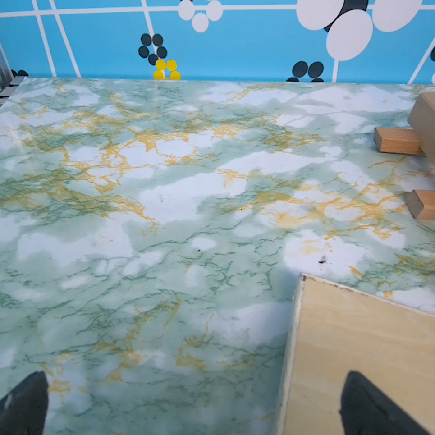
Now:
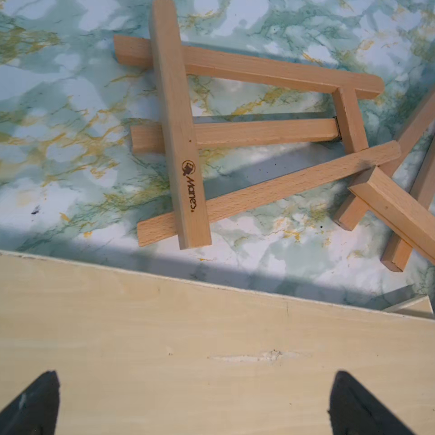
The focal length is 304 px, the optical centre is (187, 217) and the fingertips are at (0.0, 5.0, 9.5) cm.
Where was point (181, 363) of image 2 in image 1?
out of view
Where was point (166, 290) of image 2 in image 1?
out of view
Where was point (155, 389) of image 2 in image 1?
out of view
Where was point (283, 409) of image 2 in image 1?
out of view
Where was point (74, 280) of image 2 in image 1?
[410, 328]
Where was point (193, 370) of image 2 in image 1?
out of view
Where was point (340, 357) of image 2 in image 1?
out of view
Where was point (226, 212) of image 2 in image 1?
out of view
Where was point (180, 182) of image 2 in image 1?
out of view
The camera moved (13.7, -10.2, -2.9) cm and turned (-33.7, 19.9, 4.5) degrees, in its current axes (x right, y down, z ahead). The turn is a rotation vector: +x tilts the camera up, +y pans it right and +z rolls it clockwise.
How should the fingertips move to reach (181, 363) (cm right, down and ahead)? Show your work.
Match in image 1: out of view, so can't triangulate
Depth by eye: about 24.4 cm
Right of the camera: about -0.5 cm
Down from the camera: about 11.0 cm
Offset = (right, down, depth) - fingertips = (-0.5, 11.0, 24.4) - (0.0, 5.0, 9.5) = (-0.5, 6.0, 14.9) cm
Between the fingers? no
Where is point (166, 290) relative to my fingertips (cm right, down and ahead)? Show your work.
Match in image 1: out of view, so can't triangulate
Depth by eye: about 24.9 cm
Right of the camera: about -1.7 cm
Down from the camera: about 5.6 cm
Offset = (right, down, depth) - fingertips = (-1.7, 5.6, 24.9) - (0.0, 5.0, 9.5) = (-1.7, 0.6, 15.4) cm
Between the fingers? no
